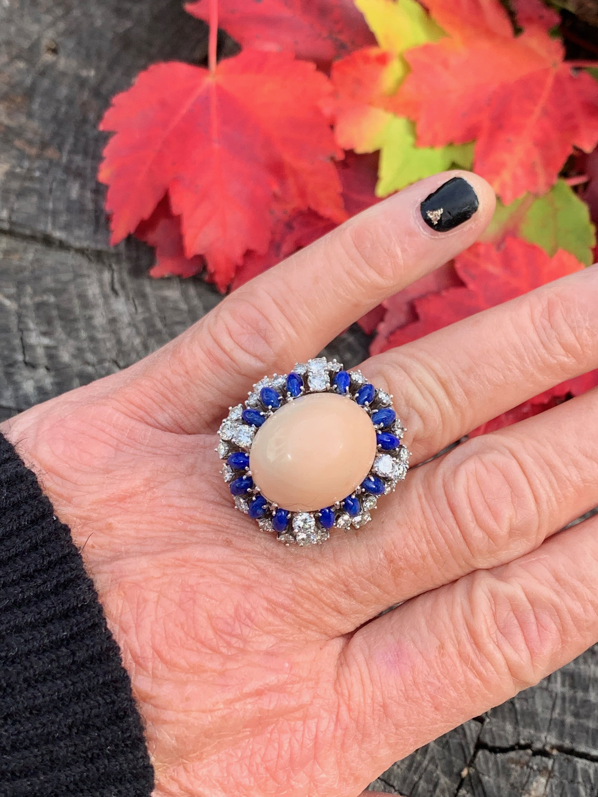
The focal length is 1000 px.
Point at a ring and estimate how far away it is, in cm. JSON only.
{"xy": [312, 451], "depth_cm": 14.9}
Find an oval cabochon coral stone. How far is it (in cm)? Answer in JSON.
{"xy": [313, 452], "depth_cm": 14.9}
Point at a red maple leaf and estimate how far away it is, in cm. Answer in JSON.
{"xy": [222, 154], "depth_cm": 18.2}
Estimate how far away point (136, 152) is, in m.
0.18
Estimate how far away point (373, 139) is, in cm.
18.2
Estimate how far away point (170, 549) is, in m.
0.17
